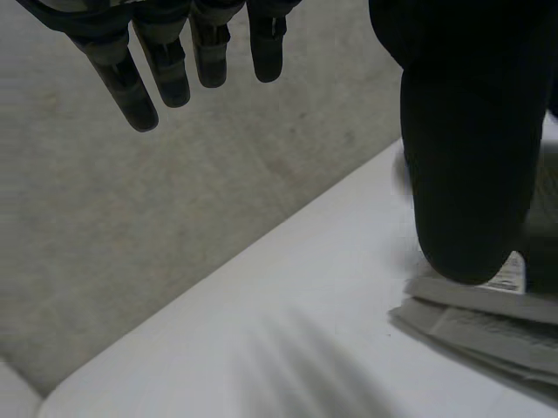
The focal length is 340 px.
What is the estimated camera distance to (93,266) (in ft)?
2.018

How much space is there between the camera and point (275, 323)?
443 millimetres

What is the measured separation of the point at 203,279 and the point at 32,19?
20.74 inches

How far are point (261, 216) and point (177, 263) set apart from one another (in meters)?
0.193

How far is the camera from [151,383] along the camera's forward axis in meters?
0.472

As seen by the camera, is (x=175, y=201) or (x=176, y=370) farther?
(x=175, y=201)

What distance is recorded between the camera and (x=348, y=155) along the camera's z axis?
771 millimetres

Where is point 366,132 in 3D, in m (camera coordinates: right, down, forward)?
(0.198, -0.181, 0.782)

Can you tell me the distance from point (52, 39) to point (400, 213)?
62.5 centimetres

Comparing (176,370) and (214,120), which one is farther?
(214,120)

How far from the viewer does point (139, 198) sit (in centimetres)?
63.0

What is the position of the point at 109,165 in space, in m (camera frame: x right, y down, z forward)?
(-0.303, -0.082, 0.606)

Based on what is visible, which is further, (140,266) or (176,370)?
(140,266)

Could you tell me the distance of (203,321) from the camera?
542 millimetres

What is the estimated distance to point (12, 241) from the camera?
1.867ft

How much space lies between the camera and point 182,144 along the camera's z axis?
64.6cm

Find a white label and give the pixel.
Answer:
(513, 277)

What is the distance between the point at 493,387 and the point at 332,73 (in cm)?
65.4
